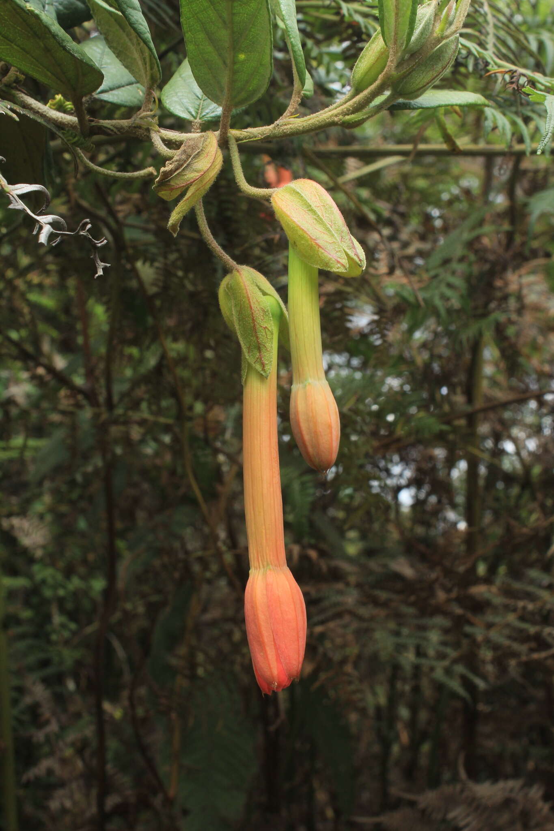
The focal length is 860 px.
Q1. What's the depth to the elongated floral tube @ (266, 538)? No need to be exact. Tell me briefly.
A1. Close to 11 inches.

Q2. Quick one: depth of the orange flower tip @ (274, 627)? No need to be exact. Answer in a sentence.
A2. It's roughly 10 inches from the lens.

Q3. Distance of the hairy stem @ (212, 238) from the lens? No need to be exact. Tell me briefly.
A3. Close to 10 inches.

Q4. How far is the elongated floral tube @ (266, 538) away from the new leaf bud @ (427, 71)? No need to be exact. Tell me briefly.
A4. Looks like 6 inches.

Q5. distance camera the new leaf bud @ (427, 71)
No need to be exact. Tell me briefly.
A5. Close to 10 inches.

Q6. If I'm looking through this camera, how far away is the flower calyx @ (253, 316)? No need to be exact. Answer in a sentence.
A6. The camera is 11 inches from the flower calyx @ (253, 316).

